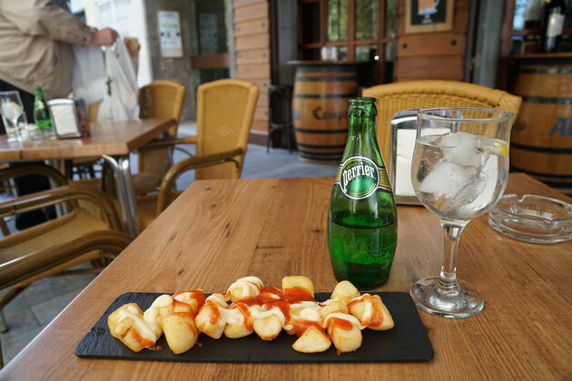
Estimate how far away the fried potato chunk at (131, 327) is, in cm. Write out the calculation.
Opposite edges: (119, 307), (156, 348)
Physical size: about 5.6 cm
Apparent size = sqrt((156 - 119)^2 + (348 - 307)^2) = 55 px
Focal length: about 400 px
Depth = focal length * physical size / apparent size = 400 * 5.6 / 55 = 40.7 cm
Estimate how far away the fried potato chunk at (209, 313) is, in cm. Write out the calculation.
Opposite edges: (215, 293), (215, 339)
Physical size: about 4.8 cm
Apparent size = 339 - 293 = 46 px
Depth = focal length * physical size / apparent size = 400 * 4.8 / 46 = 41.7 cm
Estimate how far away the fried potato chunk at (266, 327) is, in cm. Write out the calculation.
Opposite edges: (253, 326), (283, 326)
Physical size: about 3.1 cm
Apparent size = 283 - 253 = 30 px
Depth = focal length * physical size / apparent size = 400 * 3.1 / 30 = 41.3 cm
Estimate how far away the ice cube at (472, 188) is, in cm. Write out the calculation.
Opposite edges: (454, 205), (488, 177)
Physical size: about 4.8 cm
Apparent size = sqrt((488 - 454)^2 + (205 - 177)^2) = 44 px
Depth = focal length * physical size / apparent size = 400 * 4.8 / 44 = 43.6 cm
